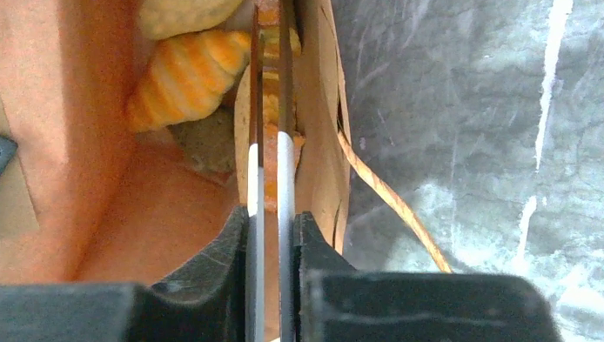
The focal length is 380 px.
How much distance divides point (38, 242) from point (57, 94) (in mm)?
88

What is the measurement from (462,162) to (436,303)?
0.468 feet

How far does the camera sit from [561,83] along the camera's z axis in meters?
0.127

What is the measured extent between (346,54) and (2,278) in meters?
0.238

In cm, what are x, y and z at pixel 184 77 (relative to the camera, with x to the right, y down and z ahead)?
(-7.7, -6.0, 24.3)

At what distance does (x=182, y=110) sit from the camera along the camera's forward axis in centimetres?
25.3

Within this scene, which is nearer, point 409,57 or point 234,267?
point 234,267

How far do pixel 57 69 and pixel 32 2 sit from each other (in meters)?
0.032

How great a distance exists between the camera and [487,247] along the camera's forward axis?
15.5cm

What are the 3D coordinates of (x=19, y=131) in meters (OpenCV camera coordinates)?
(-0.147, -0.020, 0.192)

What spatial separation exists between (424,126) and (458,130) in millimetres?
20

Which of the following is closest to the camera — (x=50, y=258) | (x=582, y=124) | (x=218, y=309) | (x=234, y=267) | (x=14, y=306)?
(x=14, y=306)

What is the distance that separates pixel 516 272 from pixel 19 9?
9.71 inches

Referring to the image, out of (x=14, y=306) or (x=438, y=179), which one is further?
(x=438, y=179)

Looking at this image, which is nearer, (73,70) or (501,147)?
(501,147)

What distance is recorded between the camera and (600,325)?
12.1 centimetres

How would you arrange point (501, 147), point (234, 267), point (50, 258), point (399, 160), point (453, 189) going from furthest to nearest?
point (50, 258), point (399, 160), point (453, 189), point (501, 147), point (234, 267)

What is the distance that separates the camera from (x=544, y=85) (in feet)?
0.431

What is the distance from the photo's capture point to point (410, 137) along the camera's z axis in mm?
189

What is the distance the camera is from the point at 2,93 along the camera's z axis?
0.183 metres

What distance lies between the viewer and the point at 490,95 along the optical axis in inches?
5.89

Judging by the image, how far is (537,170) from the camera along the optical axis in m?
0.136

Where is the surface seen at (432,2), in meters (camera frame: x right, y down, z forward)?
(0.059, -0.077, 0.172)
